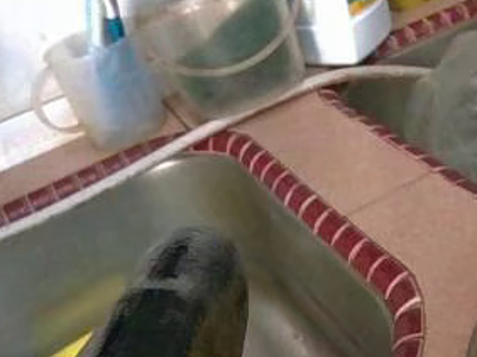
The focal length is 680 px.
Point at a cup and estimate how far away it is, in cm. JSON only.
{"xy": [105, 82], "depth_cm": 50.3}
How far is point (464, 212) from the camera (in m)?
0.368
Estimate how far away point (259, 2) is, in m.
0.484
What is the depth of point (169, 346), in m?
0.070
